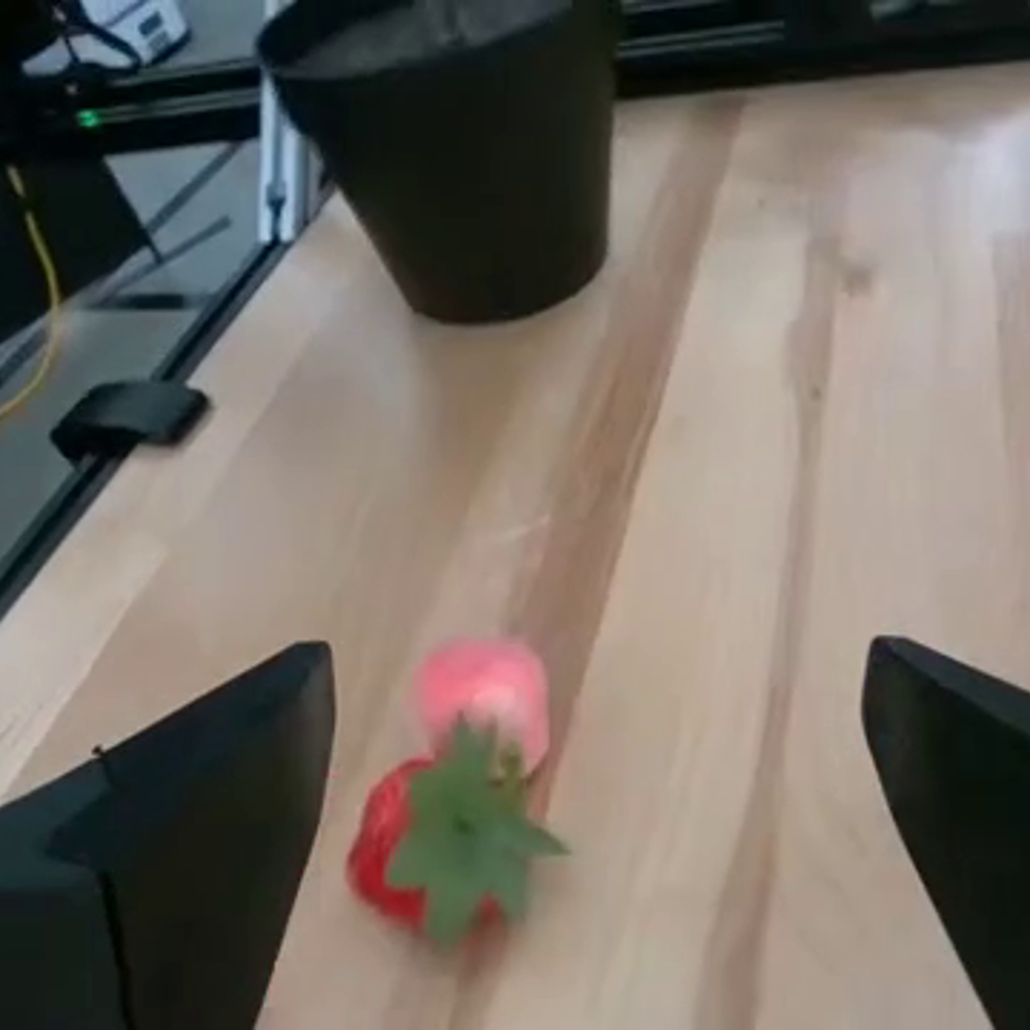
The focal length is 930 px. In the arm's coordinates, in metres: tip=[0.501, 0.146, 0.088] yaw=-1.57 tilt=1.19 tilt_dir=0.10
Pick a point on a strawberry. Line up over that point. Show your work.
Strawberry: at (450, 842)
Spot straight below the gripper: (682, 966)
Error right in the image ~ -0.038 m
Error up in the image ~ 0.016 m
Image right, in the arm's axes = (cos(yaw), sin(yaw)) = (cos(-1.57), sin(-1.57)) = (0.001, -1.000)
Image up, in the arm's axes = (-sin(yaw), cos(yaw)) = (1.000, 0.001)
Move = error right * image right + error up * image up = -0.038 * (0.001, -1.000) + 0.016 * (1.000, 0.001) = (0.016, 0.038) m
New position = tip + move = (0.501, 0.146) + (0.016, 0.038) = (0.517, 0.184) m
Distance to move = sqrt(0.016**2 + 0.038**2) = 0.041 m
Lined up before moving (within 0.02 m)? 0.041 >= 0.02, so no
